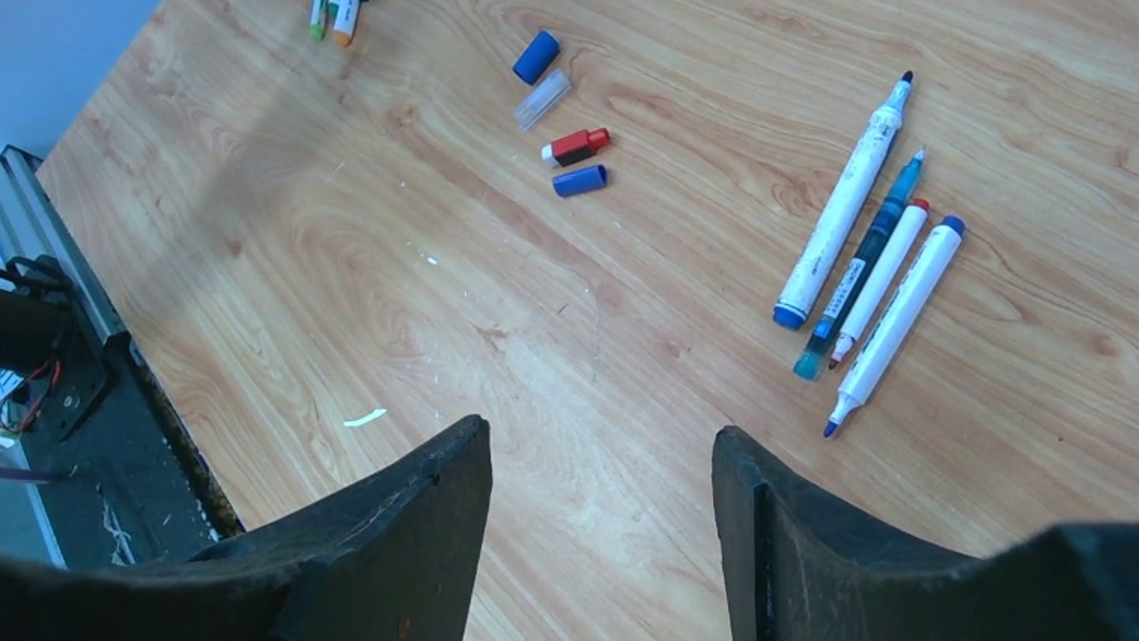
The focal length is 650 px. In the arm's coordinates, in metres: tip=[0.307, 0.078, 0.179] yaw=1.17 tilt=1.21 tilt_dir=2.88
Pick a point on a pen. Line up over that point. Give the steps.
Pen: at (930, 264)
Spot straight below the gripper: (740, 499)
Gap right in the picture ~ 0.092 m
Gap up in the picture ~ 0.095 m
Picture right, in the arm's axes = (cos(yaw), sin(yaw)) = (cos(1.17), sin(1.17)) = (0.390, 0.921)
Picture up, in the arm's axes = (-sin(yaw), cos(yaw)) = (-0.921, 0.390)
Move = gap right * picture right + gap up * picture up = 0.092 * (0.390, 0.921) + 0.095 * (-0.921, 0.390) = (-0.052, 0.122) m
New position = tip + move = (0.307, 0.078) + (-0.052, 0.122) = (0.255, 0.200) m
Length of the move = sqrt((-0.052)**2 + 0.122**2) = 0.133 m
Lined up before the move (within 0.02 m)? 0.133 >= 0.02, so no
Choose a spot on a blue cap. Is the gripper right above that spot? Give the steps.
Blue cap: at (540, 53)
Spot straight below the gripper: (740, 499)
Gap right in the picture ~ -0.107 m
Gap up in the picture ~ 0.277 m
Picture right, in the arm's axes = (cos(yaw), sin(yaw)) = (cos(1.17), sin(1.17)) = (0.390, 0.921)
Picture up, in the arm's axes = (-sin(yaw), cos(yaw)) = (-0.921, 0.390)
Move = gap right * picture right + gap up * picture up = -0.107 * (0.390, 0.921) + 0.277 * (-0.921, 0.390) = (-0.297, 0.009) m
New position = tip + move = (0.307, 0.078) + (-0.297, 0.009) = (0.010, 0.087) m
Length of the move = sqrt((-0.297)**2 + 0.009**2) = 0.297 m
Lined up (within 0.02 m)? 0.297 >= 0.02, so no
